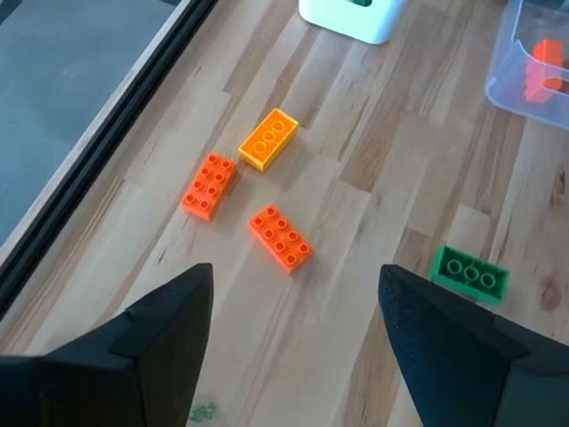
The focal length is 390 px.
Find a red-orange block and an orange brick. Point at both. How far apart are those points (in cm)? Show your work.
Red-orange block: pixel (543, 76), depth ≈ 38.3 cm
Orange brick: pixel (203, 196), depth ≈ 38.6 cm
Offset in the image plane ≈ 36.4 cm
Depth offset = 38.6 - 38.3 = 0.3 cm
Distance = √(offset in the image plane² + depth offset²) = √(36.4² + 0.3²) = 36.4 cm
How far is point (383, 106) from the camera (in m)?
0.446
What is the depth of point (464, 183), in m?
0.413
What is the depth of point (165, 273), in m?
0.379
